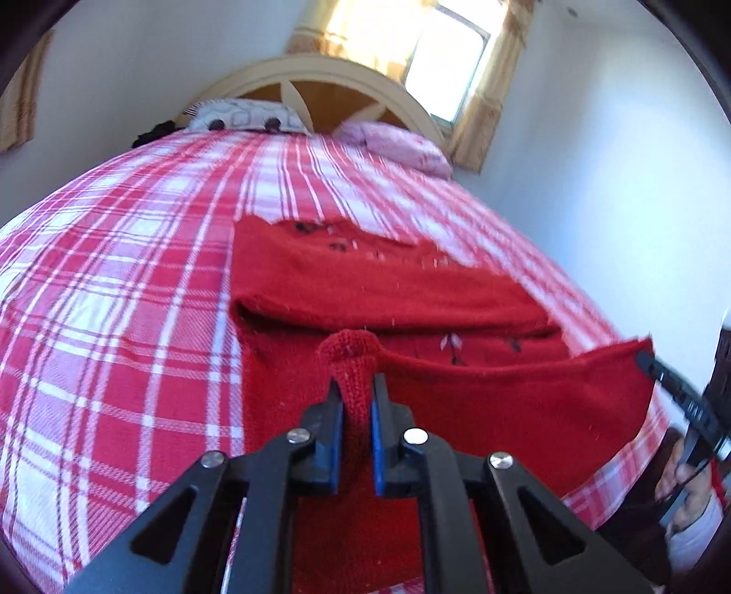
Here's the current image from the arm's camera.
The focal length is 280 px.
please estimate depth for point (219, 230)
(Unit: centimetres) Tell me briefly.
Maybe 30.8 centimeters.

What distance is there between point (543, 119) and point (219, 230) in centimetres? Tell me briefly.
About 258.0 centimeters.

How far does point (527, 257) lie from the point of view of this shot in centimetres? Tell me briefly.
It's 69.8 centimeters away.

